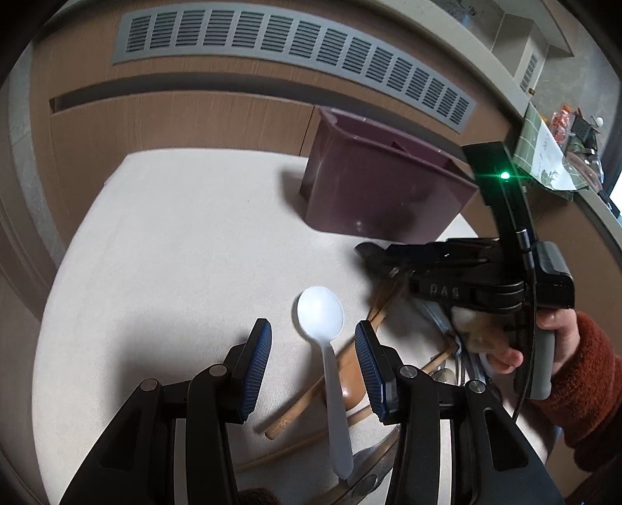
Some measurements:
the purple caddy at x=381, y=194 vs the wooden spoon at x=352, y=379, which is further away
The purple caddy
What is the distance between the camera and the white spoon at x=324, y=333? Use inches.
Approx. 6.4 inches
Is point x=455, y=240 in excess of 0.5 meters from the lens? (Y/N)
N
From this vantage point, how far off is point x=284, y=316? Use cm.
Approx. 16.8 centimeters
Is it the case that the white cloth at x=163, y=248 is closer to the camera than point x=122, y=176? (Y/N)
Y
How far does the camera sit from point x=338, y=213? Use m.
Approx. 0.226 meters
